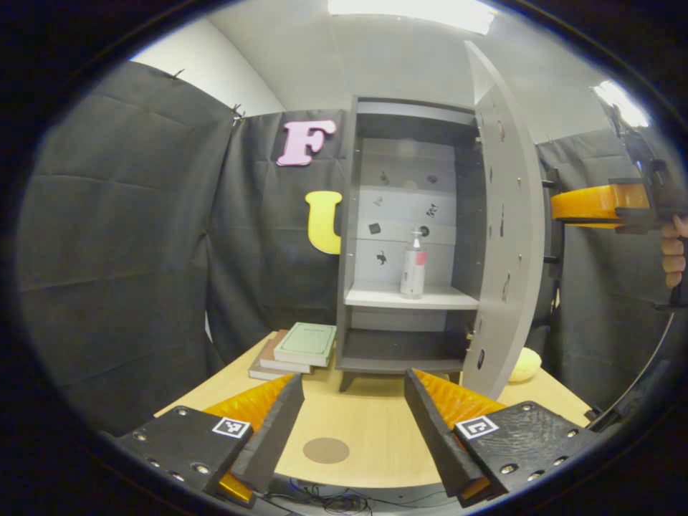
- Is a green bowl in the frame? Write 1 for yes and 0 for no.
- 0
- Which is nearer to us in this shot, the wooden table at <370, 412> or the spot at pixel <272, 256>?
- The wooden table at <370, 412>, I think.
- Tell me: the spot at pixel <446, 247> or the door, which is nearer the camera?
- The door, it seems.
